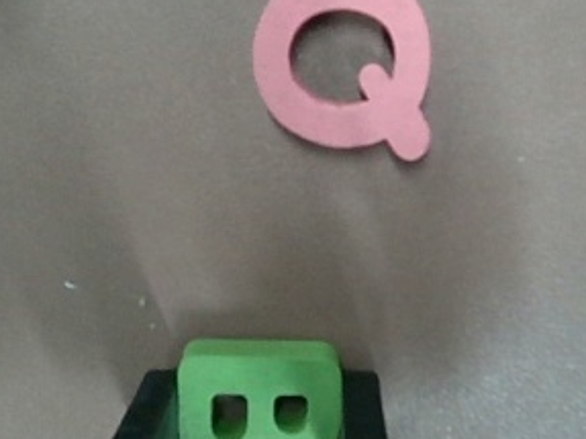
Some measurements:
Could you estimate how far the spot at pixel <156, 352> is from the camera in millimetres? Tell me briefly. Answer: Approximately 162 mm.
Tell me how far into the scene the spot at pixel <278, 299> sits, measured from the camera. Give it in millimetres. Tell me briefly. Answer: Close to 158 mm.
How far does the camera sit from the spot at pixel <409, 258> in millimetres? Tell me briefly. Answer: Somewhere near 154 mm.
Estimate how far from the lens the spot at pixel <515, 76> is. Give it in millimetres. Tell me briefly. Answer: It's about 146 mm away.
